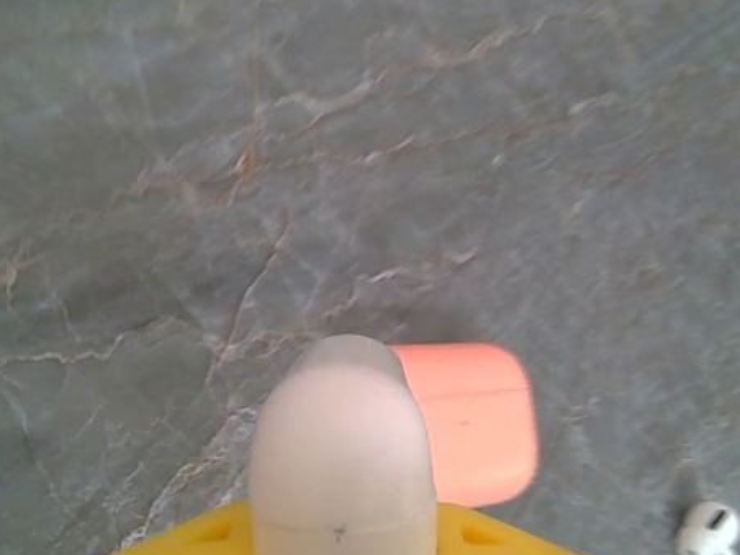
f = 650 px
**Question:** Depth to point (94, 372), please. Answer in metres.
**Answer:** 0.145

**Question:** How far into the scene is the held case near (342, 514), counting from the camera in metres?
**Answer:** 0.062

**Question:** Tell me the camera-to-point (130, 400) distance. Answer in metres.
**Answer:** 0.147

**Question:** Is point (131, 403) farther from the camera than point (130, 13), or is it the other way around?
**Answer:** point (130, 13)

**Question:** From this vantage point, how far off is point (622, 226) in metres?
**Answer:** 0.256

